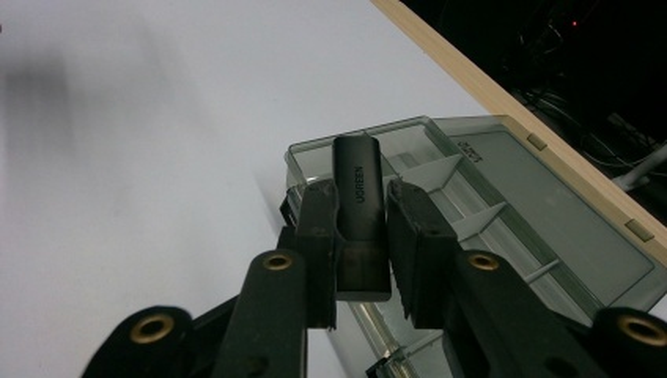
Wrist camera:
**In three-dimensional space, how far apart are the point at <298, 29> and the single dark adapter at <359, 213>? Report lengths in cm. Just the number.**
39.7

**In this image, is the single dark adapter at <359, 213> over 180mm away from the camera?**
No

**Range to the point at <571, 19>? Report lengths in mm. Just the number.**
1616

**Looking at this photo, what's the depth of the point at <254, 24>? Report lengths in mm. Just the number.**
417

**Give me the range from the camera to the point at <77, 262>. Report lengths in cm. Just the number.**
20.4

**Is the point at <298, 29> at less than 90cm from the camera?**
Yes

